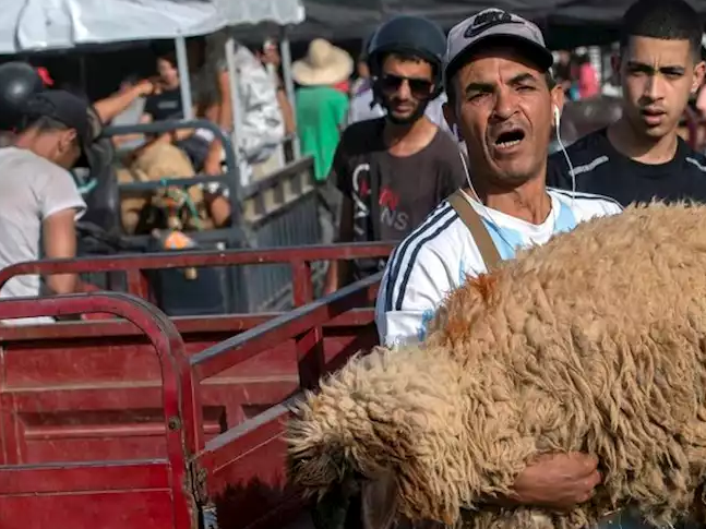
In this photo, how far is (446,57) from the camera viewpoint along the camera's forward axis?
2946mm

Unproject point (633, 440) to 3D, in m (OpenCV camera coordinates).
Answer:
(0.49, 0.31, 2.45)

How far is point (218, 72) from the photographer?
12226 mm

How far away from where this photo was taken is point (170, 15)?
10.6m

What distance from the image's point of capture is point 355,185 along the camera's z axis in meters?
5.58

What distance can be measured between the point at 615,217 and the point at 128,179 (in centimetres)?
729

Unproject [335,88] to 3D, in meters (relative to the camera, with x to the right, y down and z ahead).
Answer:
(-0.18, -1.78, 14.11)

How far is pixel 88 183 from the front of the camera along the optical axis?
26.6 feet

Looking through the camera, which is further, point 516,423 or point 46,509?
point 46,509

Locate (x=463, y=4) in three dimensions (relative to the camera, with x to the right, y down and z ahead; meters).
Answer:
(1.16, -2.74, 14.59)

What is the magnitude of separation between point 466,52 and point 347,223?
2.92 metres

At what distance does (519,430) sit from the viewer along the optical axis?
7.95 ft

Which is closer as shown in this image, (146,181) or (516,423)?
(516,423)

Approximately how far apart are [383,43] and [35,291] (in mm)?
1810

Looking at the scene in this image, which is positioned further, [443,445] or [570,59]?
[570,59]

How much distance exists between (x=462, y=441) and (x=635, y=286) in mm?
426

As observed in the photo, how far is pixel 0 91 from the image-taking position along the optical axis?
6976mm

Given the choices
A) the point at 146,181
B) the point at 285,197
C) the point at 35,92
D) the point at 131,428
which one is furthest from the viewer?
the point at 285,197

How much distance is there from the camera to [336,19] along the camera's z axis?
1618 centimetres

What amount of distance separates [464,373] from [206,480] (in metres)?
1.02

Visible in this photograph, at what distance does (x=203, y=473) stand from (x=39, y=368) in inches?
69.6

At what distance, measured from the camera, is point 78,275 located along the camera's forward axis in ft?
20.4

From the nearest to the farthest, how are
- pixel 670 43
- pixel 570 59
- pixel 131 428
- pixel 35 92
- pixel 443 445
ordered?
pixel 443 445, pixel 670 43, pixel 131 428, pixel 35 92, pixel 570 59
